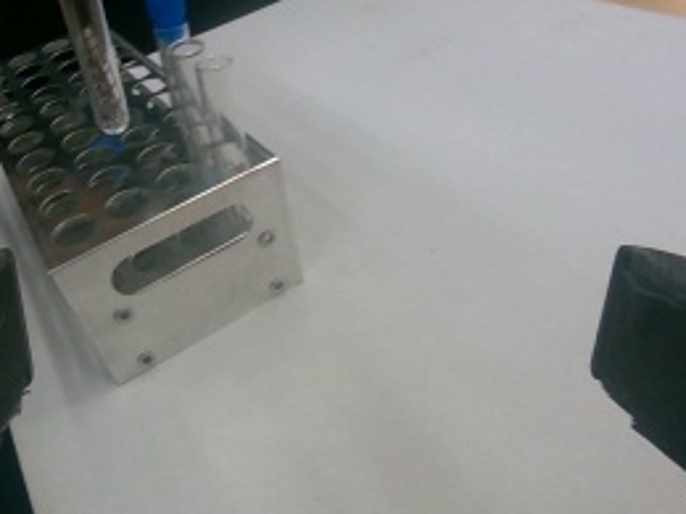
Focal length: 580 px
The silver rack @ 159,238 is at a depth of 8.6 inches.
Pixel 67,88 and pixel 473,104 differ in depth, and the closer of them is pixel 67,88.
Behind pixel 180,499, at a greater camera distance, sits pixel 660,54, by 7.9 inches.
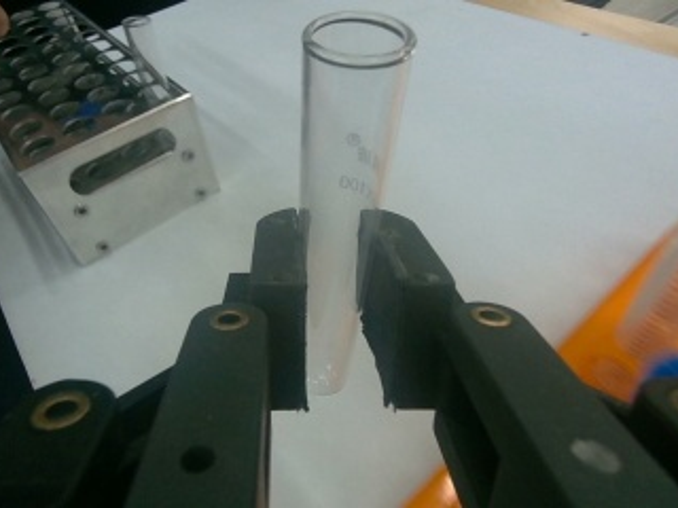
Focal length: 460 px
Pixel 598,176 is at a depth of 11.8 inches.
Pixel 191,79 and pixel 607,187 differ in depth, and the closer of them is pixel 607,187.
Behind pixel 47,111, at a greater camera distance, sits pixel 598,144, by 2.7 inches.
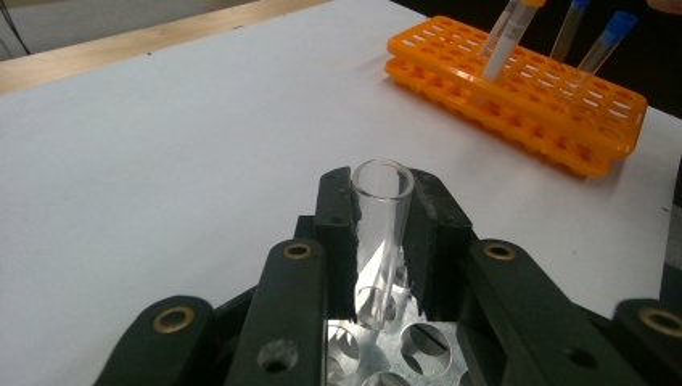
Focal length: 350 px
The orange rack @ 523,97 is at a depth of 12.4 inches.
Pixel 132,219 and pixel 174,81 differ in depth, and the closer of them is pixel 132,219.
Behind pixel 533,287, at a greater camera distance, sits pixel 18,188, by 6.8 inches.
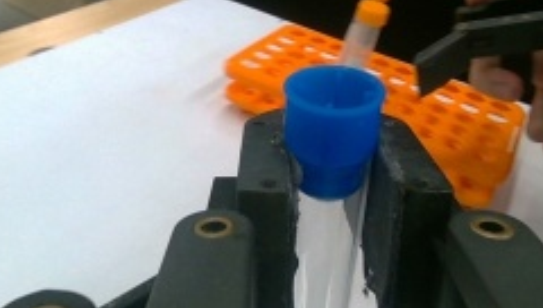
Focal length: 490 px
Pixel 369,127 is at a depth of 3.4 inches.
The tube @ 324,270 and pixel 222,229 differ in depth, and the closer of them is pixel 222,229.
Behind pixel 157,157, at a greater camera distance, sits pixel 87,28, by 8.3 inches.
